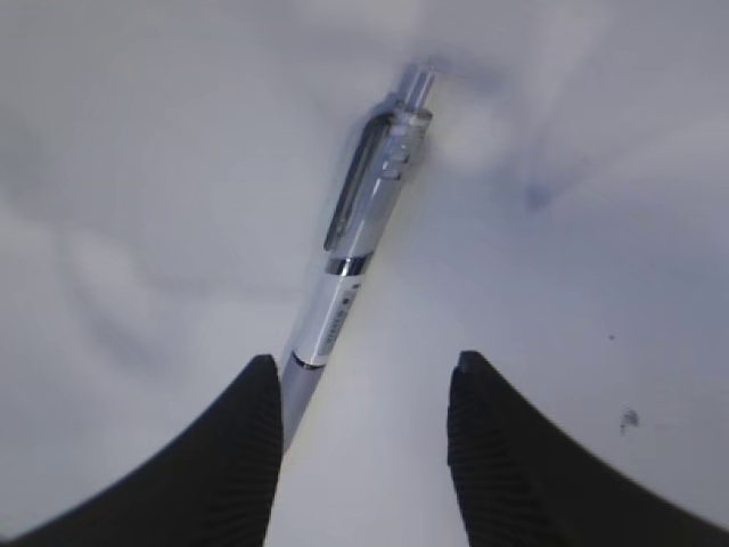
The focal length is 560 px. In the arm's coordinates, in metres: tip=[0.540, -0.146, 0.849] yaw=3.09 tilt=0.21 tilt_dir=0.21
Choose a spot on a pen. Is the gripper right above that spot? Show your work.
Pen: at (359, 239)
Where the gripper would land: (394, 256)
Offset right in the picture ≈ -0.009 m
Offset up in the picture ≈ 0.009 m
Picture right, in the arm's axes = (cos(yaw), sin(yaw)) = (cos(3.09), sin(3.09)) = (-0.999, 0.052)
Picture up, in the arm's axes = (-sin(yaw), cos(yaw)) = (-0.052, -0.999)
Move = offset right × picture right + offset up × picture up = -0.009 × (-0.999, 0.052) + 0.009 × (-0.052, -0.999) = (0.009, -0.009) m
Target = tip + move = (0.540, -0.146) + (0.009, -0.009) = (0.549, -0.155) m
Length of the move = √(0.009² + (-0.009)²) = 0.013 m
Lined up (within 0.02 m)? 0.013 < 0.02, so yes
